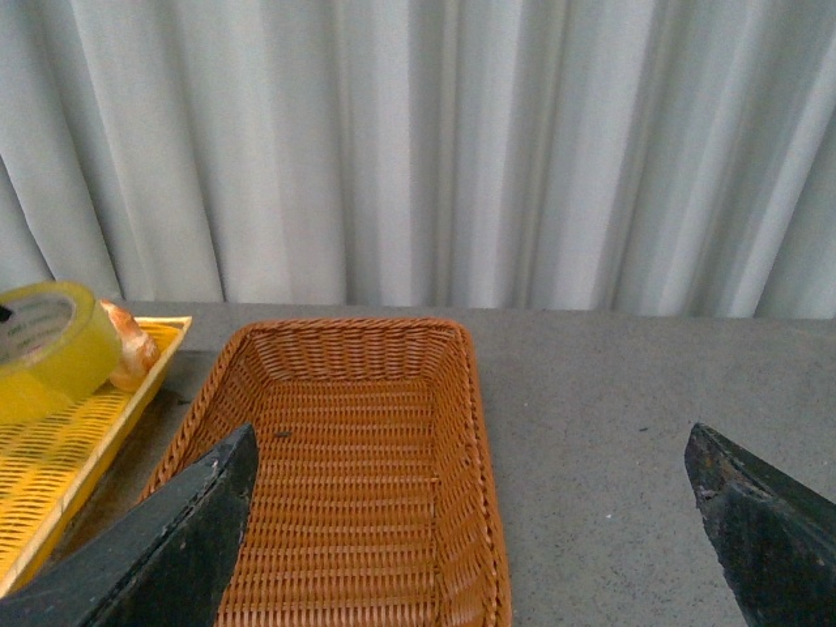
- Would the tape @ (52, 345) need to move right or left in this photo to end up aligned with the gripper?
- right
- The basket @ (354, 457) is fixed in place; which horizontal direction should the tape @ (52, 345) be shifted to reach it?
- right
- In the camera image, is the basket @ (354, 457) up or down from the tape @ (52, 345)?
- down
